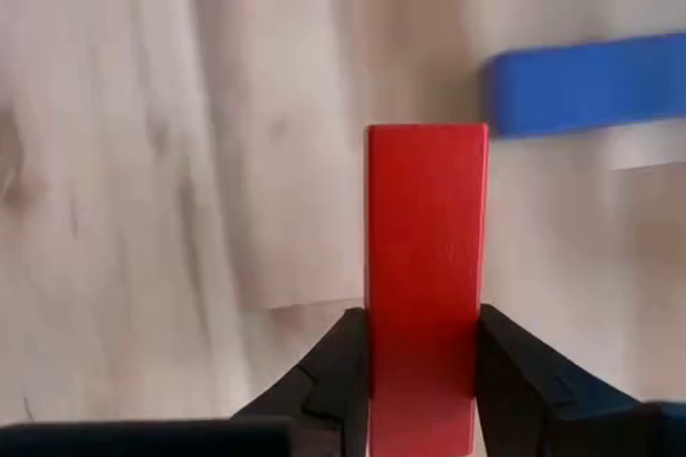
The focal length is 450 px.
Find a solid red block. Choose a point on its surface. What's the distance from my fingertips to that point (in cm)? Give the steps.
Where the fingertips would meet: pixel (417, 325), depth ≈ 10.9 cm
Solid red block: pixel (425, 198), depth ≈ 8.9 cm
Forward = object depth - fingertip depth = 8.9 - 10.9 = -2.0 cm
Right of the fingertips ≈ 0.0 cm
Down from the fingertips ≈ -2.9 cm
Straight-line distance = √(forward² + right² + down²) = √((-2.0)² + 0.0² + (-2.9)²) = 3.5 cm
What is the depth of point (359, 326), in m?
0.093
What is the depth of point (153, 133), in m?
0.139
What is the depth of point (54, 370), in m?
0.143
